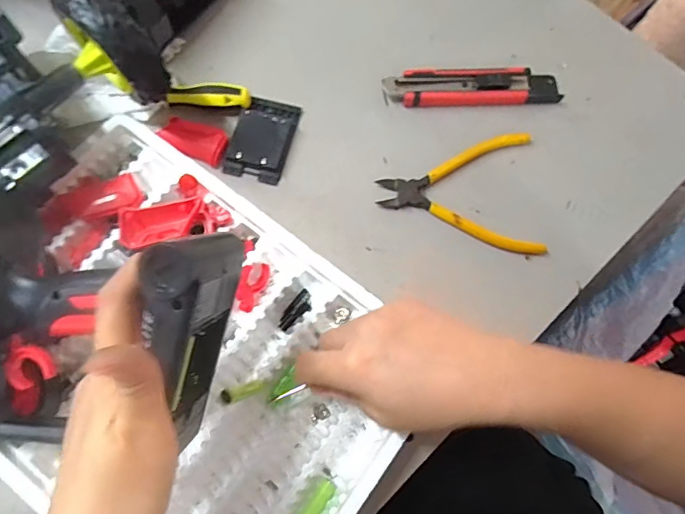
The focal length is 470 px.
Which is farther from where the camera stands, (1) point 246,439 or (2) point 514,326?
(2) point 514,326

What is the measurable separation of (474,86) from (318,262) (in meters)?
0.236

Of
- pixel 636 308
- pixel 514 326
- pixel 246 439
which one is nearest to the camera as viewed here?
pixel 246 439

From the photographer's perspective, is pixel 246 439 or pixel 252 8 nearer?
pixel 246 439

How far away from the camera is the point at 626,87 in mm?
470

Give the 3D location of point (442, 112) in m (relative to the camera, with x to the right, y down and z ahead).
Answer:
(0.096, -0.138, 0.454)

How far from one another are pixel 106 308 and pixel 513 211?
34.1 cm

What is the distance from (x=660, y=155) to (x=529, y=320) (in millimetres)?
221

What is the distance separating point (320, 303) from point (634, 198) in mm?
304

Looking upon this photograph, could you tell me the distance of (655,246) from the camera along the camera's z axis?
0.500m

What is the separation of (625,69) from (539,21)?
0.323 ft

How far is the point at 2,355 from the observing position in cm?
28.2

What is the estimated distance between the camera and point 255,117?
43.6 cm

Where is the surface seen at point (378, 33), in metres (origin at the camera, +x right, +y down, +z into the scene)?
(0.037, -0.229, 0.488)

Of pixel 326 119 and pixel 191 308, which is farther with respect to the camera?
pixel 326 119

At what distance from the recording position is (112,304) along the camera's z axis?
0.239 meters

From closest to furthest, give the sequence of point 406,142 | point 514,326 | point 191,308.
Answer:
point 191,308, point 514,326, point 406,142

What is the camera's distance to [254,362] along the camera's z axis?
14.65 inches

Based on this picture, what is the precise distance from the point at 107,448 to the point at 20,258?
0.146m

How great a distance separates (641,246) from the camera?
1.673 feet

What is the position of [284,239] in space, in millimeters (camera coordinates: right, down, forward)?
(-46, -14, 376)

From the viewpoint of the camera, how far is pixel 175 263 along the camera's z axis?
0.231 meters

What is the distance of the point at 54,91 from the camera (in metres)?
0.347
